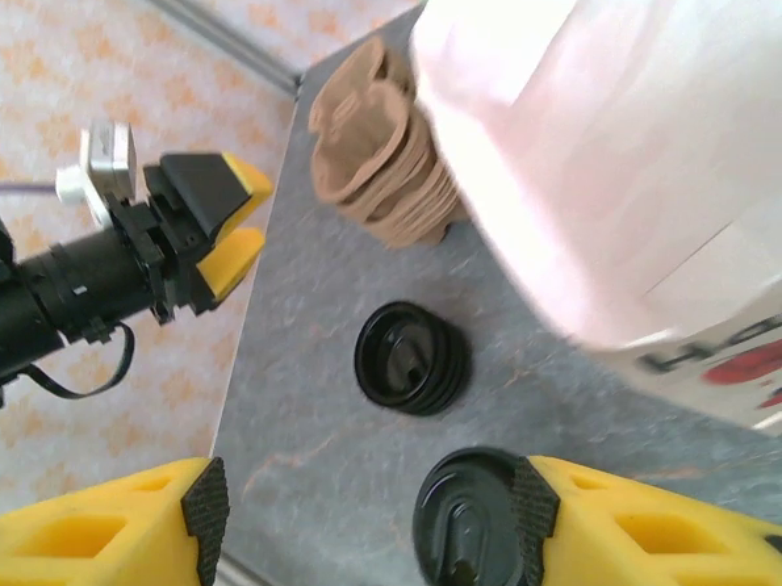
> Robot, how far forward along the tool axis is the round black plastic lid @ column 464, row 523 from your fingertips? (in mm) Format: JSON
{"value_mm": 118}
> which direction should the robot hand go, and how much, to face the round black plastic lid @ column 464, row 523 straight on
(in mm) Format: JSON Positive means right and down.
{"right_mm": 51, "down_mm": 157}
